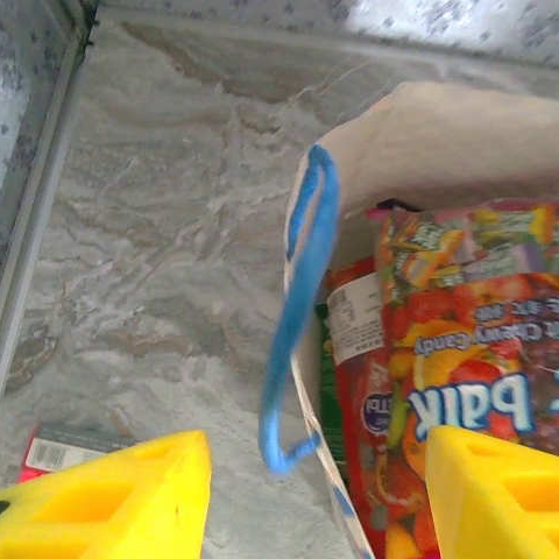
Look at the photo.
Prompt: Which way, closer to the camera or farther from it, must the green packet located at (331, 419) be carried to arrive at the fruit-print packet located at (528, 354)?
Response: closer

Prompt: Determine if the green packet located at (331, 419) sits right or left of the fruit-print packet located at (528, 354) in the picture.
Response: left

